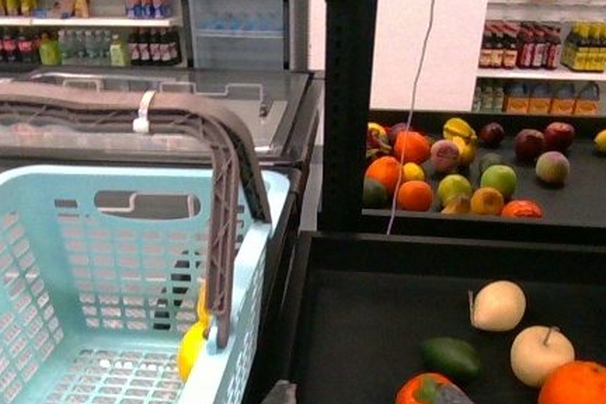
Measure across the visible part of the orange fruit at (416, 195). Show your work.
Actual span ≈ 8.0 cm
Endpoints: (397, 195), (434, 195)
Span in pixels = 434 − 397 = 37 px
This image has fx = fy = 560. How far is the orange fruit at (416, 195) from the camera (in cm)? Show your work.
Depth = focal length × actual span / span in pixels = 560 × 8.0 / 37 = 121.1 cm
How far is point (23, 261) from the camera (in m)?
0.54
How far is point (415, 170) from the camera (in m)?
1.35
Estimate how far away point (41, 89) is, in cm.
30.9
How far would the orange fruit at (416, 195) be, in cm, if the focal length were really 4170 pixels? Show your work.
Depth = focal length × actual span / span in pixels = 4170 × 8.0 / 37 = 901.6 cm
